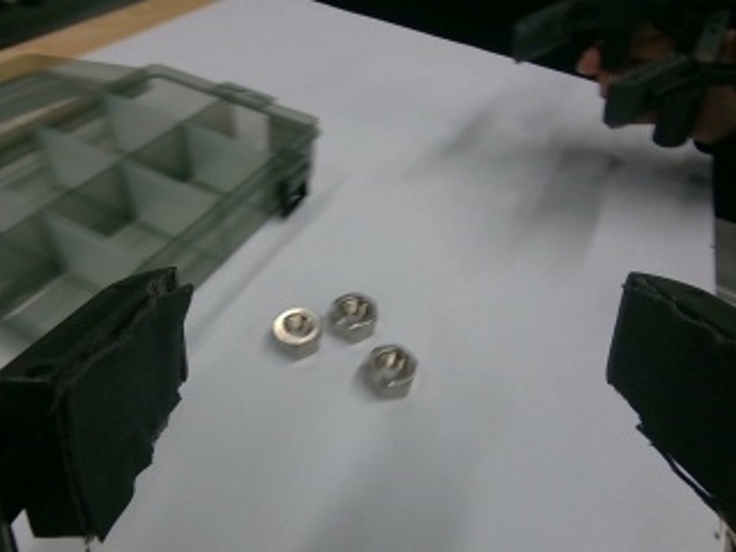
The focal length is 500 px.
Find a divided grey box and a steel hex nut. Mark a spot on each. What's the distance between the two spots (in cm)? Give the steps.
Divided grey box: at (127, 187), depth ≈ 26.5 cm
Steel hex nut: at (295, 327), depth ≈ 24.3 cm
Offset across the image ≈ 11.7 cm
Depth offset = 26.5 - 24.3 = 2.2 cm
Straight-line distance = √(offset across the image² + depth offset²) = √(11.7² + 2.2²) = 11.9 cm
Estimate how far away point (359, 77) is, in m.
0.442
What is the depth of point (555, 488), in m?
0.203
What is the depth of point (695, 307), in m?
0.075
